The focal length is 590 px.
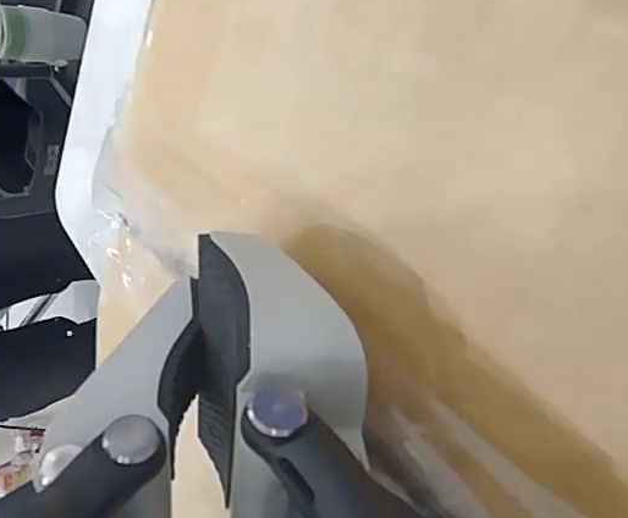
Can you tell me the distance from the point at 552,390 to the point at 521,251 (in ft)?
0.07

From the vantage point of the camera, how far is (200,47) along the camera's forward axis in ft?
0.42

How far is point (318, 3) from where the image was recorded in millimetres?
106

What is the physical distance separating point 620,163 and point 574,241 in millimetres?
12

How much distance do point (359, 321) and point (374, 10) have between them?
5.5cm

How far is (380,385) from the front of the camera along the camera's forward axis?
0.373 ft

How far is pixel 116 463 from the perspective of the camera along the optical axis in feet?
0.25

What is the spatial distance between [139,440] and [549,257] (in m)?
0.06

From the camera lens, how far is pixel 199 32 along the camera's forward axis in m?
0.13

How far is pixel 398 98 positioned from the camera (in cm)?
9.9

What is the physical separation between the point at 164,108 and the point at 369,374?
80 millimetres

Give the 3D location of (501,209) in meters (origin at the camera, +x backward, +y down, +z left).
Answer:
(-0.092, -0.007, -0.027)

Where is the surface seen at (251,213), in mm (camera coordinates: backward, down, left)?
(-129, -9, 14)

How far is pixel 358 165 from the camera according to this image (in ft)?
0.35

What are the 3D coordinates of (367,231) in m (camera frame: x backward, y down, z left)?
(-0.109, -0.004, -0.009)

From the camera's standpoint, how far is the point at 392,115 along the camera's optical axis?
0.10m

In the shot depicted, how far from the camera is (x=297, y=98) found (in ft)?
0.37
